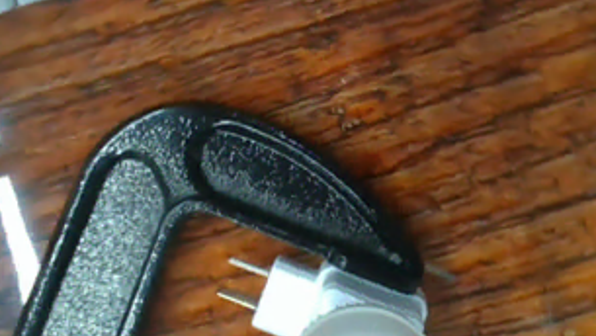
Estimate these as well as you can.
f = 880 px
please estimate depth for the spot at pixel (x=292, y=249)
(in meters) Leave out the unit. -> 0.379
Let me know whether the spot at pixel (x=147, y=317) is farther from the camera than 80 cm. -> no
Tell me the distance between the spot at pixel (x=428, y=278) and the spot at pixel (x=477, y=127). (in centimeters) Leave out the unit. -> 6.7
